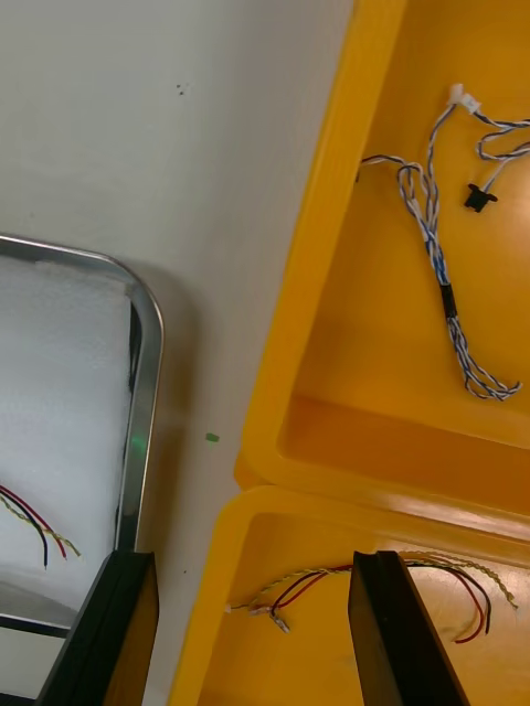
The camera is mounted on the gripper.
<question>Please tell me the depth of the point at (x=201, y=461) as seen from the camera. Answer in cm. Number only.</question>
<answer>27.7</answer>
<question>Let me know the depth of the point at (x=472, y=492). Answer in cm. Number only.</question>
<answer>20.7</answer>
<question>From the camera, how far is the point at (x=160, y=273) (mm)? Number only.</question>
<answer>240</answer>
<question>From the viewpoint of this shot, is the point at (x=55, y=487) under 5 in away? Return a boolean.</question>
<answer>false</answer>
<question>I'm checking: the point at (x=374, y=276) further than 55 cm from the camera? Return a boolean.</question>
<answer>false</answer>
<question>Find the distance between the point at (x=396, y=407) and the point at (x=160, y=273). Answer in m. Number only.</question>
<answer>0.156</answer>
